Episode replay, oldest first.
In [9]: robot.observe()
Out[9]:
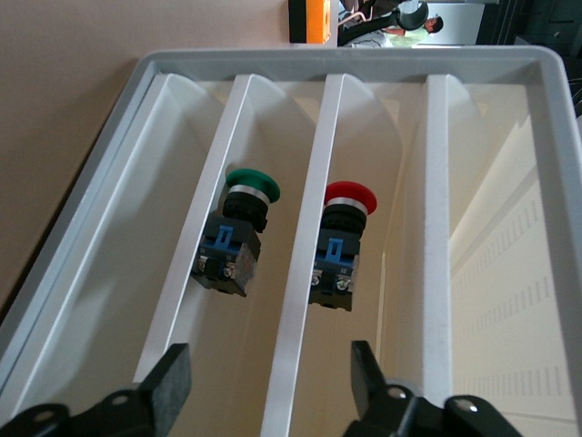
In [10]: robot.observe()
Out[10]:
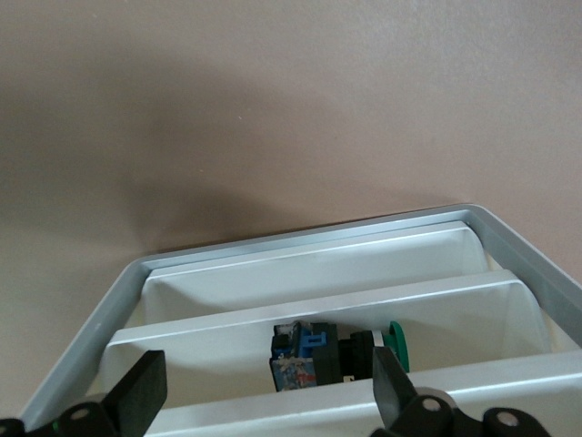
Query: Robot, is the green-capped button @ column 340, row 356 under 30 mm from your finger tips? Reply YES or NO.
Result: NO
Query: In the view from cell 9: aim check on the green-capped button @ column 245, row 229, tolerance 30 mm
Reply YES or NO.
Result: NO
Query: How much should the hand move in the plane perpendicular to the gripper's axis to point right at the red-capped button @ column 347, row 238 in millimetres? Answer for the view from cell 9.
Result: 42 mm to the right, 49 mm up
